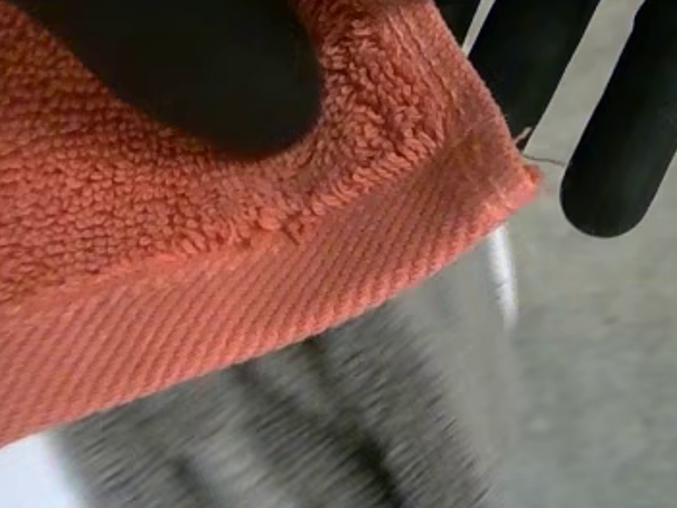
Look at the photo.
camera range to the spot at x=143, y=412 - 16.8 centimeters
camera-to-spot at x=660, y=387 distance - 57.4 centimeters
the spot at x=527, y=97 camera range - 12.8 centimeters
